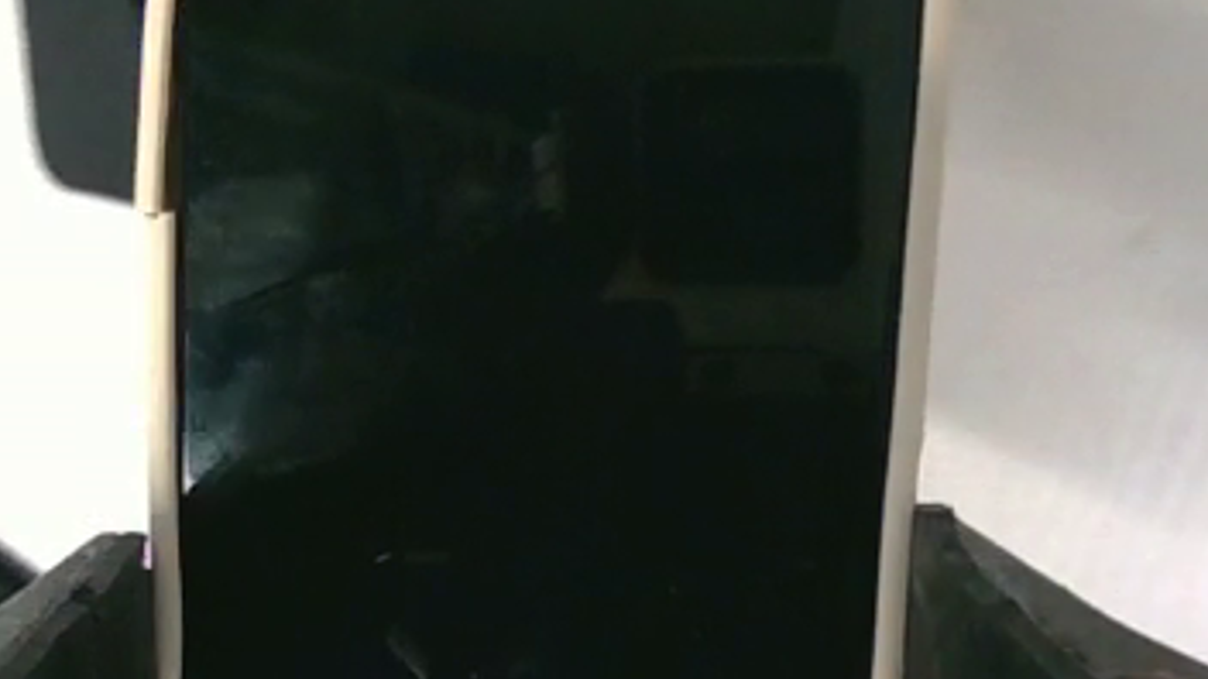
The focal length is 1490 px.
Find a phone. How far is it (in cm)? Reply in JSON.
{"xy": [547, 282], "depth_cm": 13.8}
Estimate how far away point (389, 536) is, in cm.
14.2
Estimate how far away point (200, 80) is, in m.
0.138
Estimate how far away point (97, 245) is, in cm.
34.3
